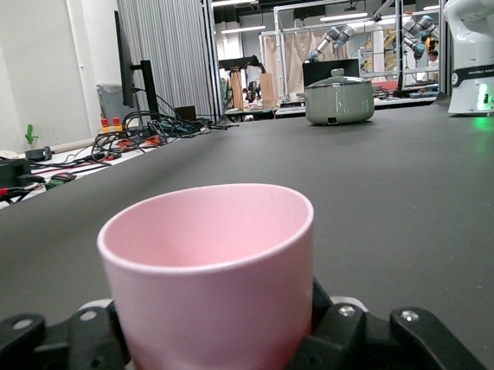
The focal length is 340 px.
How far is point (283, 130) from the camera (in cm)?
120.4
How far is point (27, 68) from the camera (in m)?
2.596
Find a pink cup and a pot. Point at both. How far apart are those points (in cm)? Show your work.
Pink cup: pixel (183, 291), depth ≈ 8.7 cm
Pot: pixel (337, 99), depth ≈ 113.8 cm
Gap in the image plane ≈ 40.5 cm
Depth gap = 113.8 − 8.7 = 105.1 cm
Total distance = √(gap in the image plane² + depth gap²) = √(40.5² + 105.1²) = 112.6 cm
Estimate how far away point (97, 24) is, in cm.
261.9
